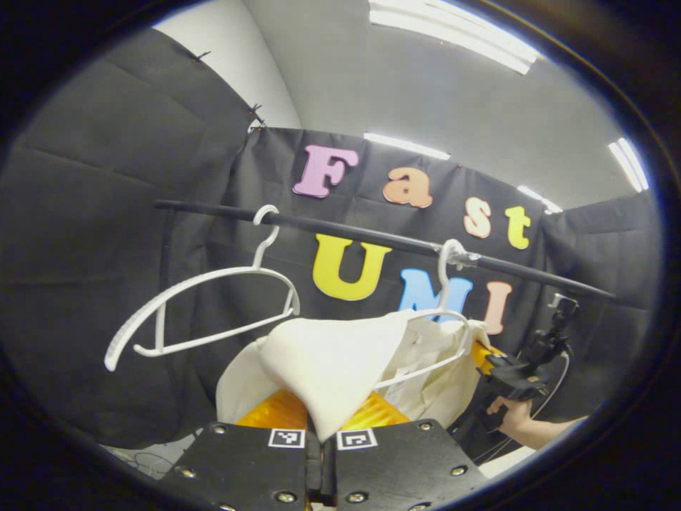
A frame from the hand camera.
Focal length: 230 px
the point at (181, 120) observed depth: 59.4cm
the black rail at (363, 233) distance from viewpoint: 28.2cm
farthest of the point at (144, 184) and the point at (172, 397): the point at (172, 397)
the point at (244, 293) depth (from camera): 87.2cm
the point at (494, 248) z-depth: 83.1cm
depth reading for the point at (423, 233): 88.3cm
the point at (311, 266) distance from viewpoint: 89.6cm
d(the black rail at (363, 233), the point at (181, 120)): 95.6cm
